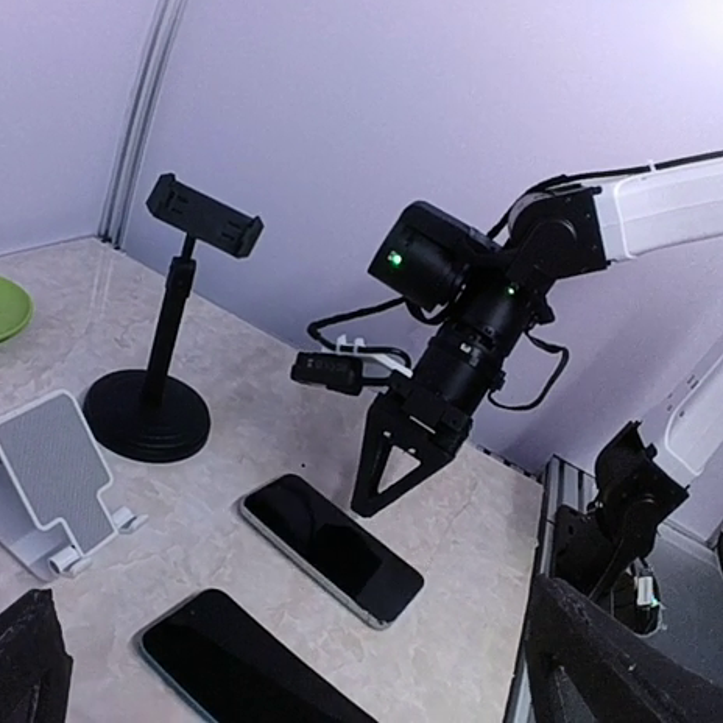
Left or right: which way must the jaws travel to line up with the small white stand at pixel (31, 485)?
left
Give me the range from the camera to the phone at pixel (289, 511).
about 416 mm
Looking at this photo, what's the depth of the small white stand?
about 277 mm
